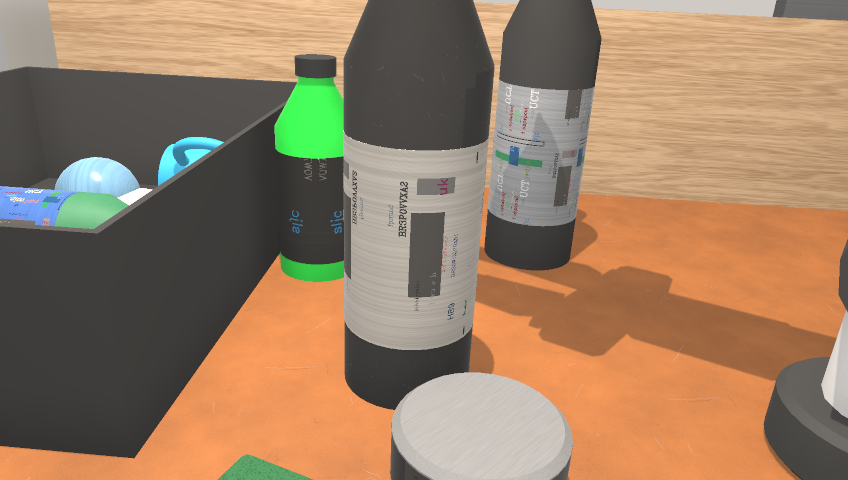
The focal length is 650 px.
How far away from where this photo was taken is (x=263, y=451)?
0.328 meters

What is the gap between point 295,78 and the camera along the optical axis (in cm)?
91.2

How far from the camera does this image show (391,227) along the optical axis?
1.054 feet

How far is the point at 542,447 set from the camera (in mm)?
288

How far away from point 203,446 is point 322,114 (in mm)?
240

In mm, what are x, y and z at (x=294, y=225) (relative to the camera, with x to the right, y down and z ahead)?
(-98, -11, 490)

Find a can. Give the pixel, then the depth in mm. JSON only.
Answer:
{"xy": [478, 432], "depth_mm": 295}

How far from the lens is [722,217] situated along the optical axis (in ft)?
2.253

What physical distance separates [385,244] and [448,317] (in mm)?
55

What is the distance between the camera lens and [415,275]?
0.330 m

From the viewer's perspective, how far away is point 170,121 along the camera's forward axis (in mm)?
664

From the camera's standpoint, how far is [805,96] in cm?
87.4

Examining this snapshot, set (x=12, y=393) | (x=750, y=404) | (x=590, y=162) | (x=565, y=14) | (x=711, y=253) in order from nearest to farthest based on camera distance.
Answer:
1. (x=12, y=393)
2. (x=750, y=404)
3. (x=565, y=14)
4. (x=711, y=253)
5. (x=590, y=162)

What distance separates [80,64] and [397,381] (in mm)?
814

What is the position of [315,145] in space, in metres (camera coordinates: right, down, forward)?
(-0.078, -0.068, 0.463)

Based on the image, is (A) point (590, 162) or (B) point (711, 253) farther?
(A) point (590, 162)

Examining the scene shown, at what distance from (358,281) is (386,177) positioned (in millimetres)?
64

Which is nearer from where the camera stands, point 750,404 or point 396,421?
point 396,421
